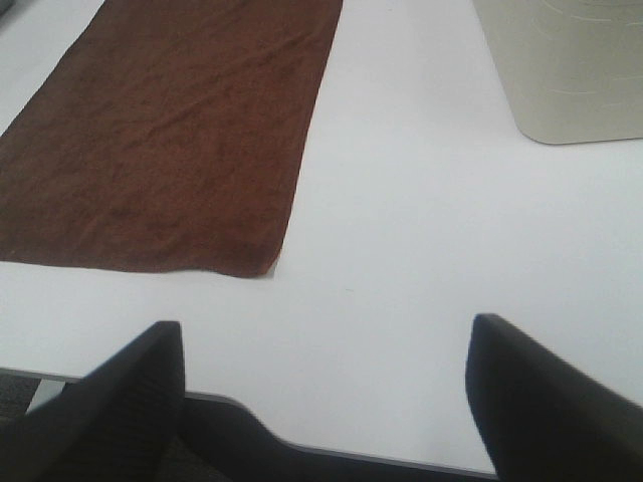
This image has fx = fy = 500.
- Tell me which of the spot at pixel <436, 243> and the spot at pixel <33, 40> sits nearer to the lens.
- the spot at pixel <436, 243>
- What is the distance between the camera and the spot at pixel <45, 415>? Answer in metres.
- 0.079m
- The spot at pixel <134, 446> — depth? Answer in metres.
- 0.092m
- I'm trying to figure out if the spot at pixel <237, 197> or the spot at pixel <102, 439> is closer to the camera. Which?
- the spot at pixel <102, 439>
- Estimate the camera's range to the spot at pixel <14, 165>. Answer in metres.
- 0.505m
- Estimate the true distance between the spot at pixel <102, 439> and the spot at pixel <134, 446>. Answer in metres.
- 0.014m
- distance from the spot at pixel <237, 197> to the spot at pixel <33, 40>? Answer in metres.
- 0.387m
